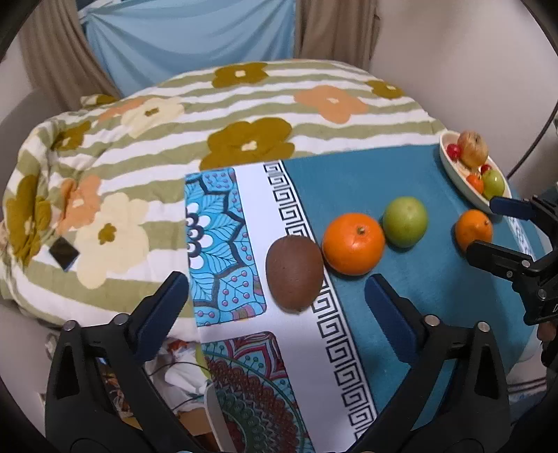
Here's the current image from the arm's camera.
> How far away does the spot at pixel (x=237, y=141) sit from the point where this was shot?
That's 58.4 centimetres.
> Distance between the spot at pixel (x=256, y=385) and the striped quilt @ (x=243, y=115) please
Looks like 70.0 centimetres.
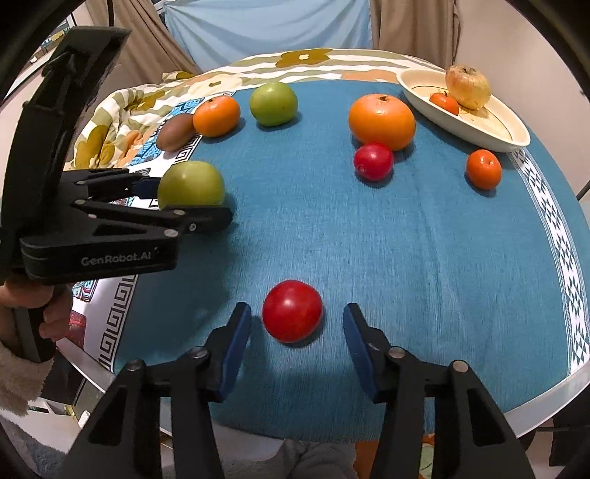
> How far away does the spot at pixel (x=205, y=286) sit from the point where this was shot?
That's 14.6 centimetres.
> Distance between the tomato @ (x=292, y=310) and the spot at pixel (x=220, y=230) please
Looks like 8.2 centimetres.
